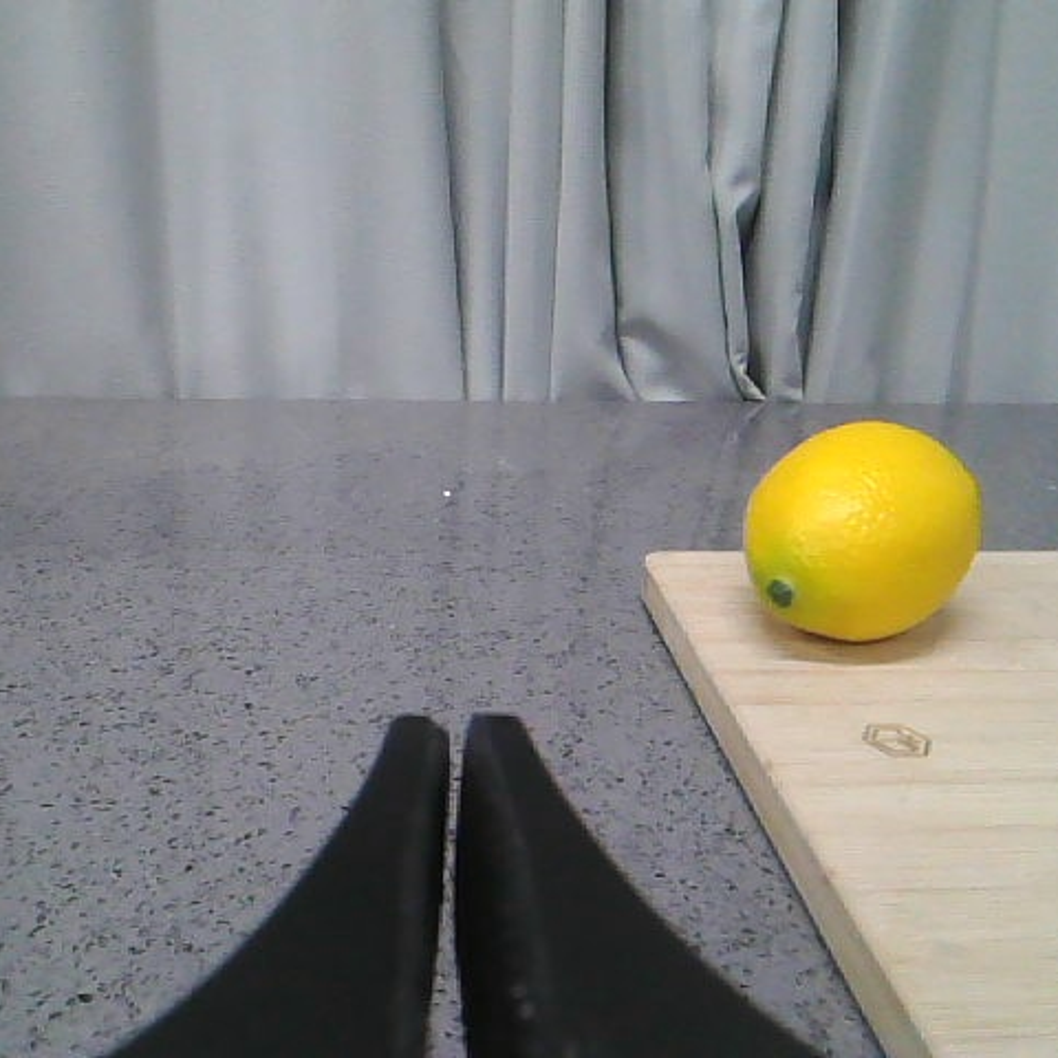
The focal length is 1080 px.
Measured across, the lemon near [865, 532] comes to 2.8 inches.
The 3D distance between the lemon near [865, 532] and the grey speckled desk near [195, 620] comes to 9.3 inches.
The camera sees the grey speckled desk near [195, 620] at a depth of 16.0 inches.
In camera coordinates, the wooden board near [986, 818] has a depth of 10.5 inches.
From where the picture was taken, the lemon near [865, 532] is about 12.8 inches away.
